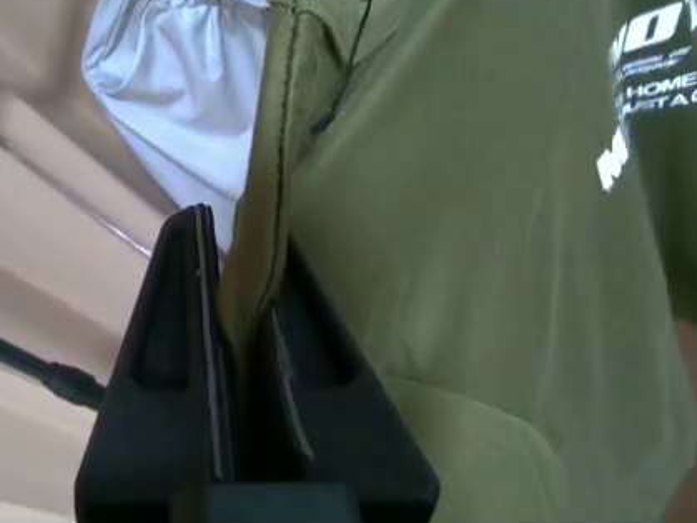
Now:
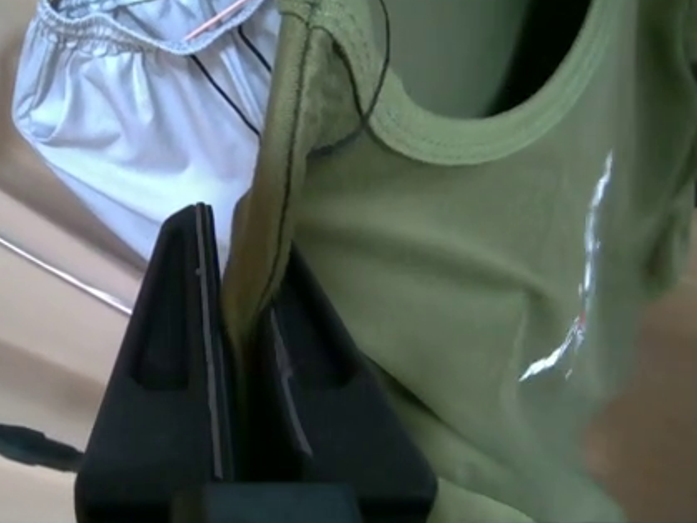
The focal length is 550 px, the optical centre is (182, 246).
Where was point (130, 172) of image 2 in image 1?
[190, 131]
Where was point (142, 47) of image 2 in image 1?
[220, 0]
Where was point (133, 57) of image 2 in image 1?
[210, 10]
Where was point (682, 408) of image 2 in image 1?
out of view
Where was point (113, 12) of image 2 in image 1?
out of view
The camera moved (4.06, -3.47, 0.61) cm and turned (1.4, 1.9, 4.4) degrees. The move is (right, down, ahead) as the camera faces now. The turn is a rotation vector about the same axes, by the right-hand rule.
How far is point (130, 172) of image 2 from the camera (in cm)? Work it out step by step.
In image 1: (190, 131)
Lens distortion: small
Without the rotation = (190, 131) rotated by (-1.4, -1.9, -4.4) degrees = (163, 145)
Parallax in x = 163 - 130 = 33 px
Pixels from centre = 163 - 182 = -19 px
Depth = (focal length × move right - pixels from centre × move ahead) / parallax = (550 × 4.06 - (-19) × 0.61) / 33 = (2233 - (-11.59)) / 33 = 2244.59 / 33 = 68.0 cm
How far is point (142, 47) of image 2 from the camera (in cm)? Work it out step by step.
In image 1: (220, 0)
Lens distortion: small
Without the rotation = (220, 0) rotated by (-1.4, -1.9, -4.4) degrees = (183, 15)
Parallax in x = 183 - 142 = 41 px
Pixels from centre = 183 - 182 = 1 px
Depth = (focal length × move right - pixels from centre × move ahead) / parallax = (550 × 4.06 - 1 × 0.61) / 41 = (2233 - 0.61) / 41 = 2232.39 / 41 = 54.4 cm
